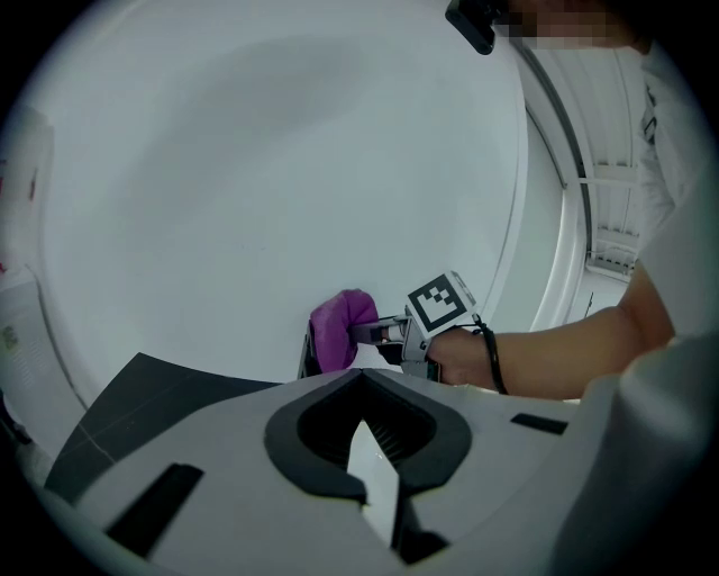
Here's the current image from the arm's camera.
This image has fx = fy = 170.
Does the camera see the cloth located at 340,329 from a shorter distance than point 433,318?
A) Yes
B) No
B

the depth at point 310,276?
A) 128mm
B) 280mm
B

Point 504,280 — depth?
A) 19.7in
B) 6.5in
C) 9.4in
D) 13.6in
A

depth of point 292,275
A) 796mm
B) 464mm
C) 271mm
C

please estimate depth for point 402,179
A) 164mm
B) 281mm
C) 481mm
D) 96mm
B

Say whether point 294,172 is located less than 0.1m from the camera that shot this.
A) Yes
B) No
B

